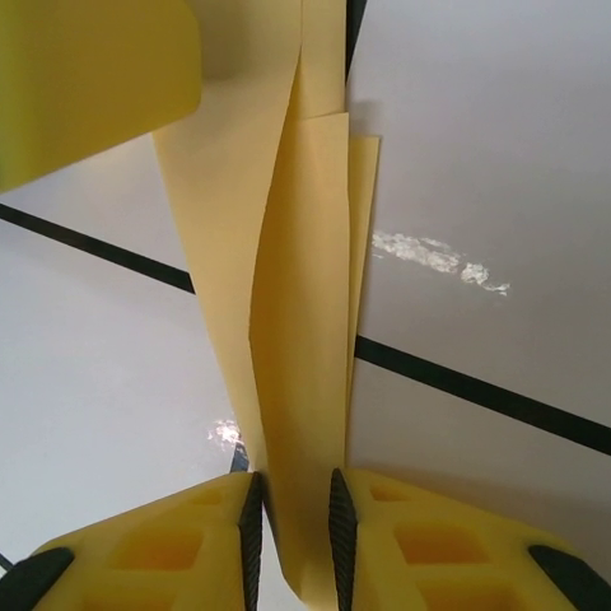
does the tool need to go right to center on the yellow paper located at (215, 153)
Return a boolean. False
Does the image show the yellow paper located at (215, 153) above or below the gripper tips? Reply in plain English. The yellow paper located at (215, 153) appears above the gripper tips in the image.
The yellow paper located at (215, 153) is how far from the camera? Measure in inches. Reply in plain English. 4 inches, roughly.
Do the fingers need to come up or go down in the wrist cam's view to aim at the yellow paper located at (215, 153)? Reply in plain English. Camera frame says up.
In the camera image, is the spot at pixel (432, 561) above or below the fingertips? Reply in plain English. The spot at pixel (432, 561) appears below the fingertips in the camera image.
